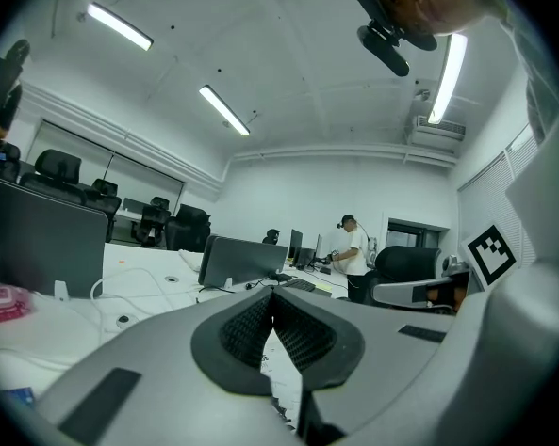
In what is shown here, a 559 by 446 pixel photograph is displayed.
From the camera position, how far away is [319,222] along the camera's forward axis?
256.1 cm

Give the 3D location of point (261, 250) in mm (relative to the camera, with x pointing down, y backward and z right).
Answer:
(175, -879, -111)

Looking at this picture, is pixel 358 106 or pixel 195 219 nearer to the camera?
pixel 195 219

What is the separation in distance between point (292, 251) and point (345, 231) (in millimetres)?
1150

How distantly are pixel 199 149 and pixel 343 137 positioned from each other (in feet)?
10.876

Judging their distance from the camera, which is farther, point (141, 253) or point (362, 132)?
point (362, 132)

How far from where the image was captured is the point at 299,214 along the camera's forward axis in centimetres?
274.7

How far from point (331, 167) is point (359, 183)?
64.6 cm

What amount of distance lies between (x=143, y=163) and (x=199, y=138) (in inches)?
55.11

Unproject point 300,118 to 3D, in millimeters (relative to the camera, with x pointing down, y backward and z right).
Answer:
(-2106, -2456, 437)

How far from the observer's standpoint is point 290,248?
1730 millimetres

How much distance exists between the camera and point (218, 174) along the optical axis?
3.531 metres

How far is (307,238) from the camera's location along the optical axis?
257.2cm

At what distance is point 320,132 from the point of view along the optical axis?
8.899 ft

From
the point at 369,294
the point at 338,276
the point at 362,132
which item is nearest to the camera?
the point at 369,294

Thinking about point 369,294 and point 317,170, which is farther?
point 317,170

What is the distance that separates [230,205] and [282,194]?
1.446 meters

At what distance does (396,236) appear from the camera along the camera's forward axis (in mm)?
2198

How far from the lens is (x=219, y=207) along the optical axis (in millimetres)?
3698

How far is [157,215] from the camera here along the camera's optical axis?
6.612 feet

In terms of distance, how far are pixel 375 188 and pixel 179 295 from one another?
2920mm

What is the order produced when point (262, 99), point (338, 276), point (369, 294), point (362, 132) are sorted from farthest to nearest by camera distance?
point (362, 132), point (262, 99), point (338, 276), point (369, 294)

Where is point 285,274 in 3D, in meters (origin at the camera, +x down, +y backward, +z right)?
(0.434, -1.166, 0.050)
